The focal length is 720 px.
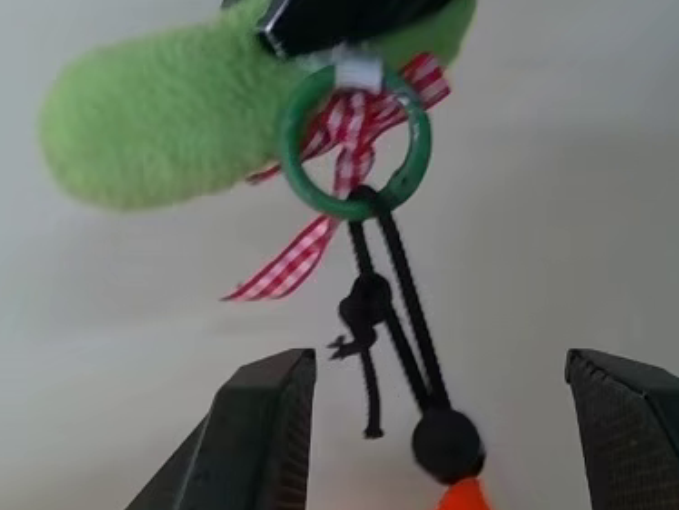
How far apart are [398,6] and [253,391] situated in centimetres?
6.5

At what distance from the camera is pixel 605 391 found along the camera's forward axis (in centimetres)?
8.7

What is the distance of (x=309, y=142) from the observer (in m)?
0.117

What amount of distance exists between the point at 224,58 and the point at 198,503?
69 millimetres

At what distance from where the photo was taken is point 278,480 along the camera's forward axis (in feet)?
0.234

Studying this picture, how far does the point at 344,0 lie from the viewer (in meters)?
0.111

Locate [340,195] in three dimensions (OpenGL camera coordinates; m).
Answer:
(0.000, 0.010, -0.121)

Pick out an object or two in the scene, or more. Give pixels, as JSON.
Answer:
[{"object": "green ring", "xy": [353, 153]}]

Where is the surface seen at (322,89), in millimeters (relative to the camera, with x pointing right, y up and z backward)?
(-3, 26, -114)

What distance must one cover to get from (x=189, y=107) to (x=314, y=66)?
20 millimetres

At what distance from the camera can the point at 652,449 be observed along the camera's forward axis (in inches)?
2.82

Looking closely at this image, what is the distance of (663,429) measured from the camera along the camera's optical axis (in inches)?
2.76

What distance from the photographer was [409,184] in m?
0.113

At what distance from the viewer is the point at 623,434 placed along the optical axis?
8.0 centimetres
